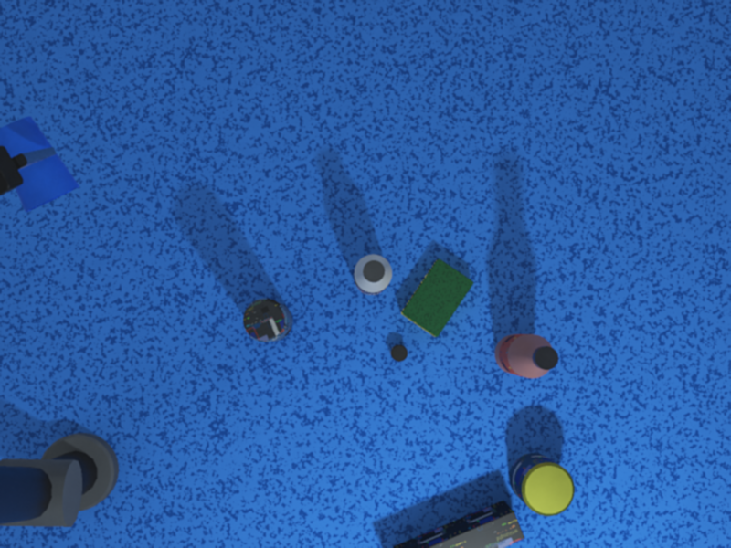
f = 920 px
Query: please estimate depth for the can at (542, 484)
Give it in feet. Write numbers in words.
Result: four feet
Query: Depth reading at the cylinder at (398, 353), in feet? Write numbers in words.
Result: four feet
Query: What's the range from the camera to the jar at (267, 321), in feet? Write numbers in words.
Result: four feet
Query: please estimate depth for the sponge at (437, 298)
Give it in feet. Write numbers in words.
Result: four feet
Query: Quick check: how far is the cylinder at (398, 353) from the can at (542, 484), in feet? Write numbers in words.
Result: one foot
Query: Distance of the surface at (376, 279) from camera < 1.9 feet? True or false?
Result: false
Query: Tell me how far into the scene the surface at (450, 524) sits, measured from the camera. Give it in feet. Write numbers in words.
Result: four feet
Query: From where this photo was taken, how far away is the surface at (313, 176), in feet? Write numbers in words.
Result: five feet
